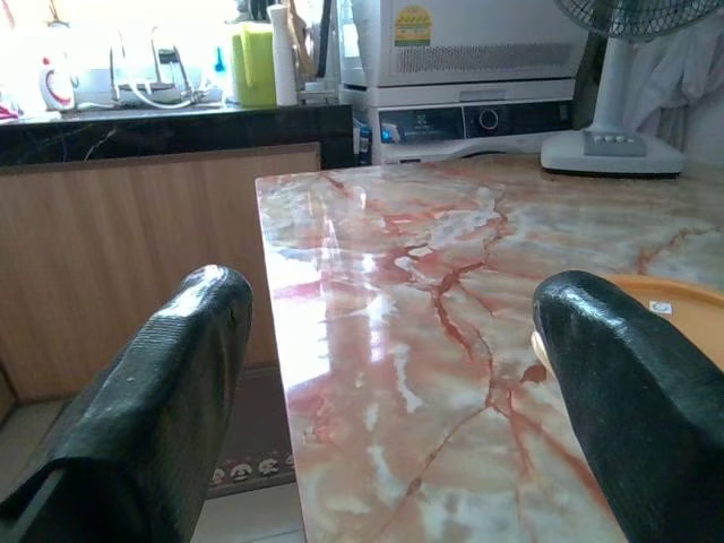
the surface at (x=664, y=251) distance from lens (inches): 16.4
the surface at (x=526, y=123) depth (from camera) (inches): 38.0
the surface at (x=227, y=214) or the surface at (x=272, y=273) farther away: surface at (x=227, y=214)
